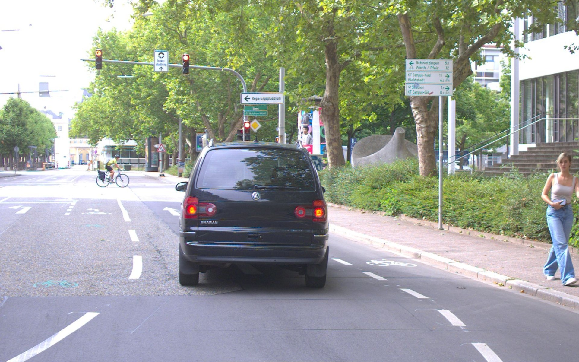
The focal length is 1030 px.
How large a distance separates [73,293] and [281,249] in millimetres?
2367

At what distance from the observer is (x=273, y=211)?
11446 mm

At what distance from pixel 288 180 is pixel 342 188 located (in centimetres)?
1969

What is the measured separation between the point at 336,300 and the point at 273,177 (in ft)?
4.97

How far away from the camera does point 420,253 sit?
17338 millimetres

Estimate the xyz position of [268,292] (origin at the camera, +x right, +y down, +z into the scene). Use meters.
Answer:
(-0.21, 1.32, 11.92)

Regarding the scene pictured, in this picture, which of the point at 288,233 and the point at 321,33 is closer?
the point at 288,233

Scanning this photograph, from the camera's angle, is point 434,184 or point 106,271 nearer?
point 106,271

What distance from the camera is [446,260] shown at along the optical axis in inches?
629

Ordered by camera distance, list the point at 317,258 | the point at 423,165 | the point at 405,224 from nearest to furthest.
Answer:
the point at 317,258
the point at 405,224
the point at 423,165

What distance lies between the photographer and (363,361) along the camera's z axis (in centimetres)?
787

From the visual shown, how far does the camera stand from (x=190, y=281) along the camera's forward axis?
39.2 feet

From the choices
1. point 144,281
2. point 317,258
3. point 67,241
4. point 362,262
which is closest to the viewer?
point 317,258

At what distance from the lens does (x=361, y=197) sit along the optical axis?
2853 cm

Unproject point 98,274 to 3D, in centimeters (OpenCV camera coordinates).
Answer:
(-246, 126, 1344)

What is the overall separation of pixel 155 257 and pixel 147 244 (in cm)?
225

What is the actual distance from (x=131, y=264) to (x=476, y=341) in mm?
6994

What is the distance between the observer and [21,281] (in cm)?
1250

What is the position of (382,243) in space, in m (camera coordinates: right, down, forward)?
(1.82, 1.27, 19.82)

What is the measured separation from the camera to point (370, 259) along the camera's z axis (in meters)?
16.6

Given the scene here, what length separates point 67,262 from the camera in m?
14.8

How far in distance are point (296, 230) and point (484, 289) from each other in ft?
9.88

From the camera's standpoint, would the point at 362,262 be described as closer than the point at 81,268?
No
